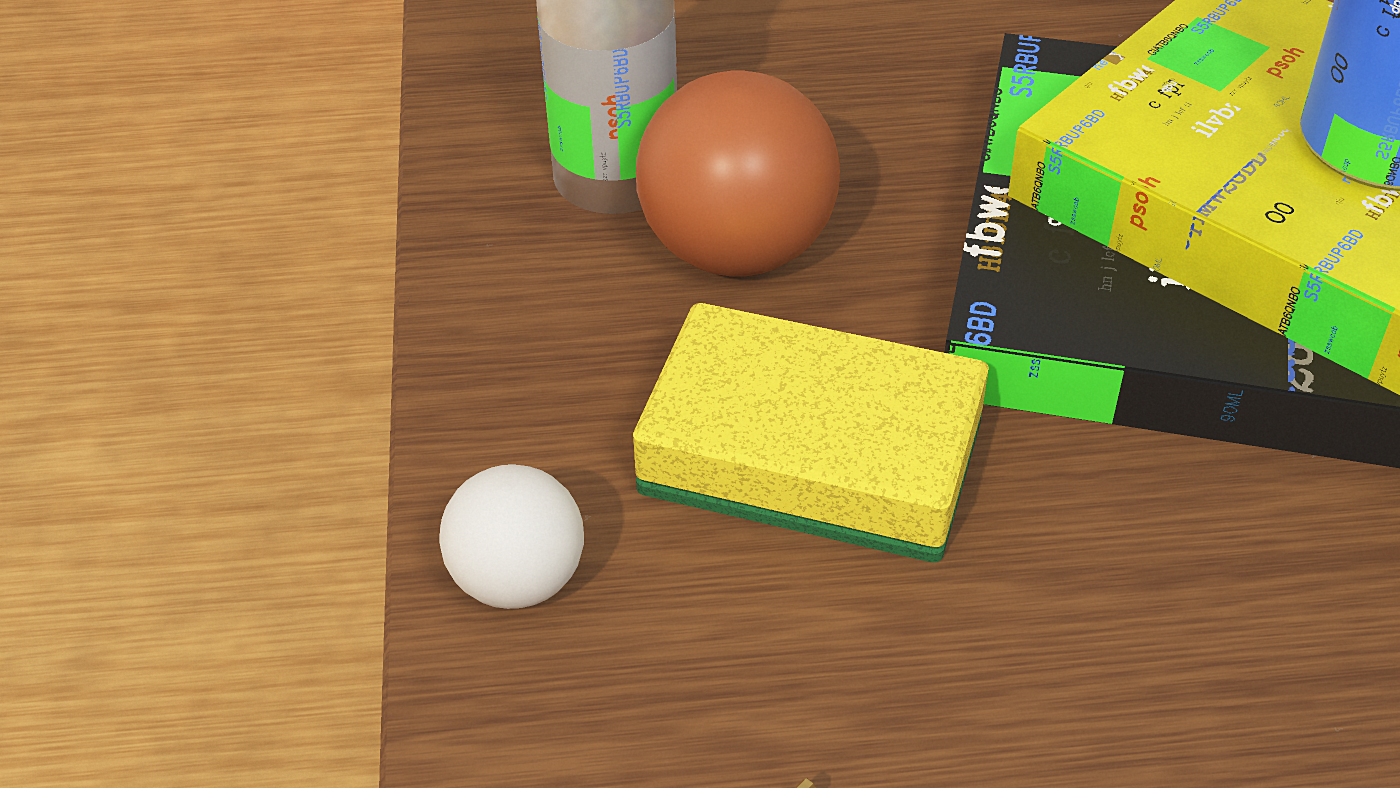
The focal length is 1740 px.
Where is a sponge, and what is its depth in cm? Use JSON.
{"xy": [812, 430], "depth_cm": 50.0}
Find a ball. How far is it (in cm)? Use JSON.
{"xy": [737, 173], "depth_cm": 53.7}
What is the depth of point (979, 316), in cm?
53.5
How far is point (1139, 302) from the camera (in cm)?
53.8
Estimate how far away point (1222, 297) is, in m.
0.535
